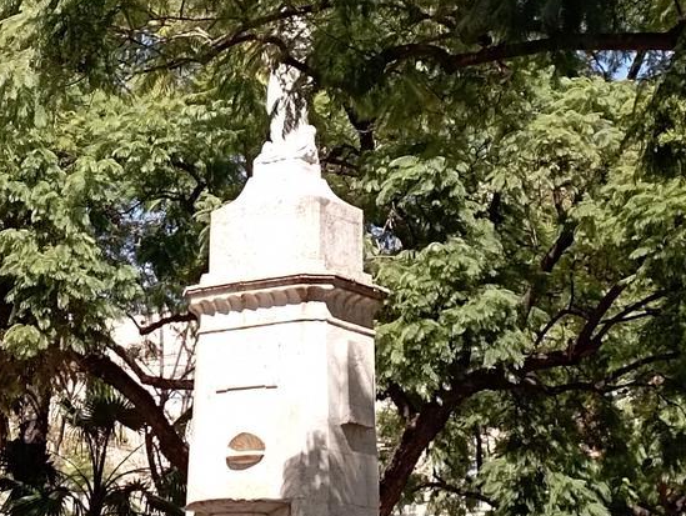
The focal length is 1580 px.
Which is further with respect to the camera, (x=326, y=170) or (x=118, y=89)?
(x=326, y=170)

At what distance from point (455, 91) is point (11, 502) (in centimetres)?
1252

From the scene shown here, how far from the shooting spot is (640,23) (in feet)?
40.7

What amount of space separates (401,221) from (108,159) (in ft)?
12.9

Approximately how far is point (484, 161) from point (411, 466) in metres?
4.12

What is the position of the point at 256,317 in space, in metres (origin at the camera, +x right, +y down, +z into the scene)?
(-0.78, 0.54, 14.32)

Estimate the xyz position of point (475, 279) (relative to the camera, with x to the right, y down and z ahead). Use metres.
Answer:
(1.62, 0.25, 19.74)

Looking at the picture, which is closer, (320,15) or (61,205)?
(320,15)

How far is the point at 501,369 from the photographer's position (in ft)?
66.5

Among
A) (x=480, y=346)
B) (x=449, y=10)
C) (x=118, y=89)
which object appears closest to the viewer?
(x=449, y=10)

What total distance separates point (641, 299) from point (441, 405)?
298 centimetres

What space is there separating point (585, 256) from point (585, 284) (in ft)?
1.22

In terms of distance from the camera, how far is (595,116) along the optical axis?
2063cm

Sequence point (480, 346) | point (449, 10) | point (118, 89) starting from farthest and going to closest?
point (480, 346) → point (118, 89) → point (449, 10)

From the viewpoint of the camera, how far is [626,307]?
20.9 metres

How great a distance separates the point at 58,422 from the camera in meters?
32.5

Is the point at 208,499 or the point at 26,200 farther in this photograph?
the point at 26,200

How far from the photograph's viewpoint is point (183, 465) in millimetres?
22575

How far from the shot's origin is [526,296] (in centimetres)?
2061

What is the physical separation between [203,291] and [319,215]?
1.29 meters

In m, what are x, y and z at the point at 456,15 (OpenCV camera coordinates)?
(0.75, -1.59, 10.43)

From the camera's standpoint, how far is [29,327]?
19.5 metres

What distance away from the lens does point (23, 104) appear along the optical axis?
15.5 meters
